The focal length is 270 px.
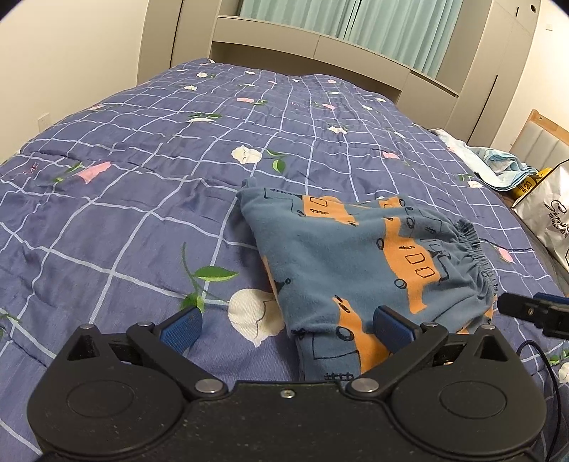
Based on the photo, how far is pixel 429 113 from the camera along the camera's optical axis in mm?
1632

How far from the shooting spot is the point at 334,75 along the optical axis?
5.205ft

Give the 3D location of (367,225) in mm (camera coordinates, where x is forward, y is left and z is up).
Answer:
(196, -60, 16)

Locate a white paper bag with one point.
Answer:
(548,213)

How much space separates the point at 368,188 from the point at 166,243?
26.8cm

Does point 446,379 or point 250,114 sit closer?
point 446,379

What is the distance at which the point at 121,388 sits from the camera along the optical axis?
1.99 inches

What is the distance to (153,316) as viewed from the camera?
0.146 metres

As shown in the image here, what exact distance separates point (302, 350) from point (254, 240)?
10.9 cm

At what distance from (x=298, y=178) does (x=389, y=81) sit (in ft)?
5.718

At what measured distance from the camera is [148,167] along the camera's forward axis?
26.6 cm

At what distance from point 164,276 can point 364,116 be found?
716mm

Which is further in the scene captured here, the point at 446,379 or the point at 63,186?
the point at 63,186

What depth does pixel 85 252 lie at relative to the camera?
0.516 feet

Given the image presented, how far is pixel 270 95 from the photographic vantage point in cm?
65.1

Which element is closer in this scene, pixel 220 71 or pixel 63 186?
pixel 63 186

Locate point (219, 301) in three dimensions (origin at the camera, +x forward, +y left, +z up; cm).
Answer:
(17.0, 4.6, -3.6)

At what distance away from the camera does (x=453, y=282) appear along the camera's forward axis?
17.9 cm

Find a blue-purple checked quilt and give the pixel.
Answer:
(142, 178)
